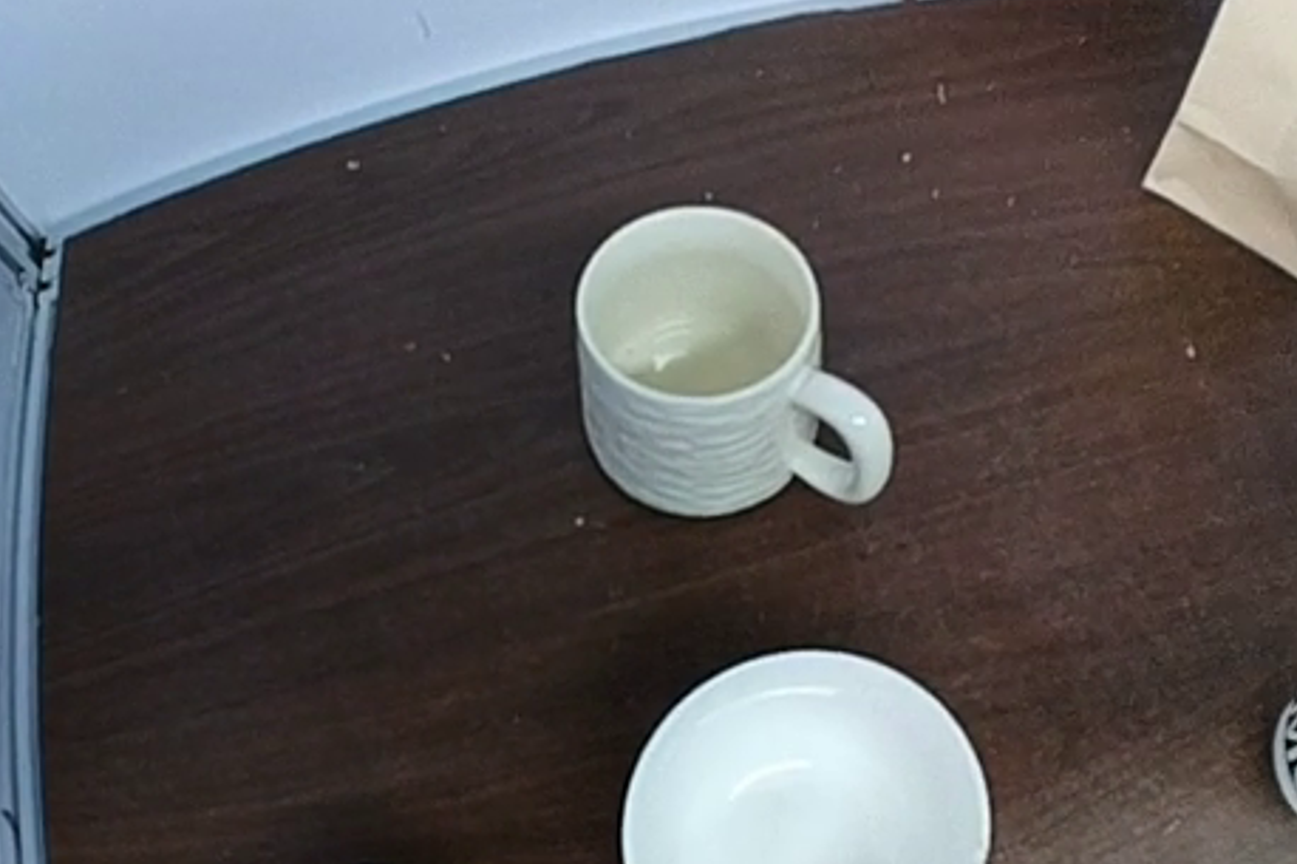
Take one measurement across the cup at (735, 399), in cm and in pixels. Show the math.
True size ≈ 12.1 cm
Opposite edges: (718, 206), (745, 508)
Size in pixels = √((745 − 718)² + (508 − 206)²) = 303 px
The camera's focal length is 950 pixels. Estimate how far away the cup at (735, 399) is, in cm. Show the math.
Distance from the camera = focal length × true size / size in pixels = 950 × 12.1 / 303 = 37.9 cm
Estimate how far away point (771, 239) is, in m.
0.346
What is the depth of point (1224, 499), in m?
0.354
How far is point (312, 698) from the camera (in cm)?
39.2
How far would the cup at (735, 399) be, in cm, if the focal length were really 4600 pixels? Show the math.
Distance from the camera = focal length × true size / size in pixels = 4600 × 12.1 / 303 = 183.7 cm
